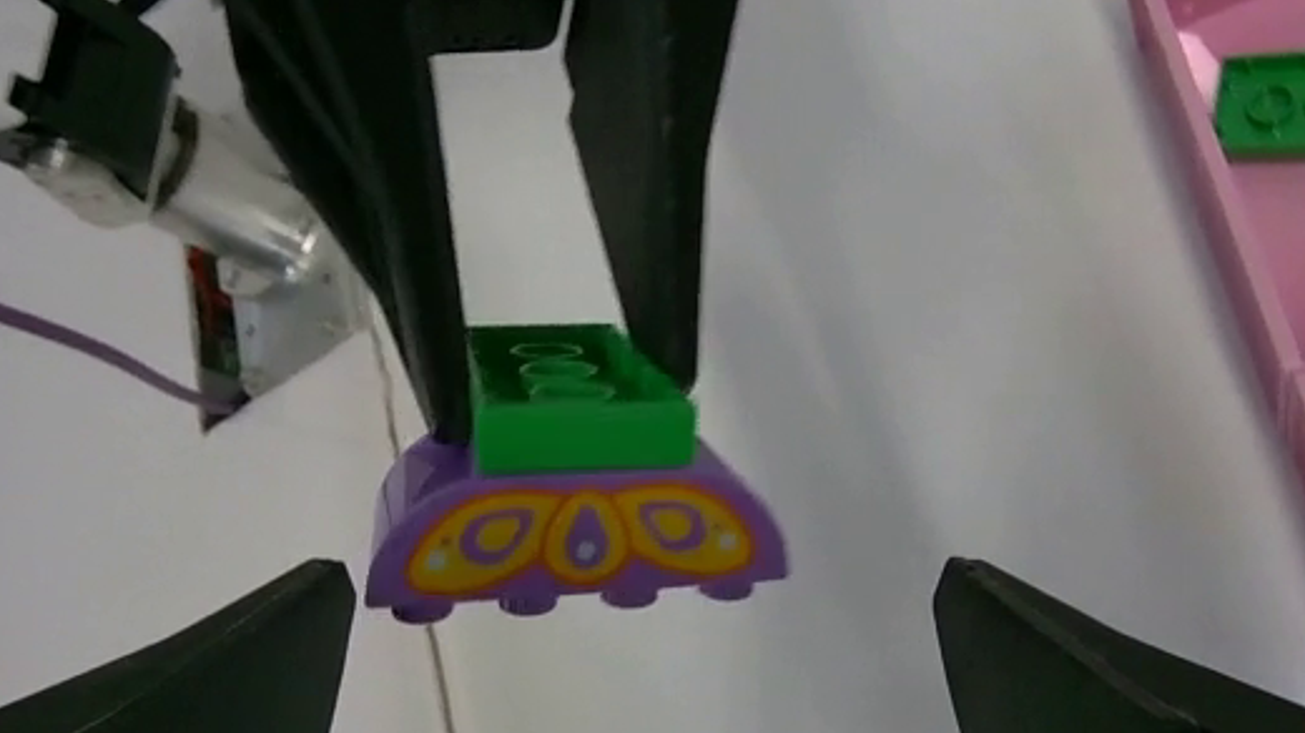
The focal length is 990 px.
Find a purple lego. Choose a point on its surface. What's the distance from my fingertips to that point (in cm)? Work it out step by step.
Where the fingertips would meet: pixel (639, 590), depth: about 14.9 cm
Purple lego: pixel (465, 535), depth: about 14.0 cm
Ahead = object depth - fingertip depth = 14.0 - 14.9 = -0.9 cm
Right of the fingertips: about -2.4 cm
Down from the fingertips: about -0.9 cm
Straight-line distance = sqrt(ahead^2 + right^2 + down^2) = sqrt((-0.9)^2 + (-2.4)^2 + (-0.9)^2) = 2.7 cm
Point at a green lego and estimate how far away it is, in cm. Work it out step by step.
Position in the image: (570, 397)
Edges: (476, 400), (684, 396)
Size in pixels = sqrt((684 - 476)^2 + (400 - 396)^2) = 208 px
True size: about 3.0 cm
Distance from the camera = focal length * true size / size in pixels = 990 * 3.0 / 208 = 14.3 cm
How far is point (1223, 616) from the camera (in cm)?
29.1
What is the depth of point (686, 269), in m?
0.162
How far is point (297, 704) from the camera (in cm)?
12.8
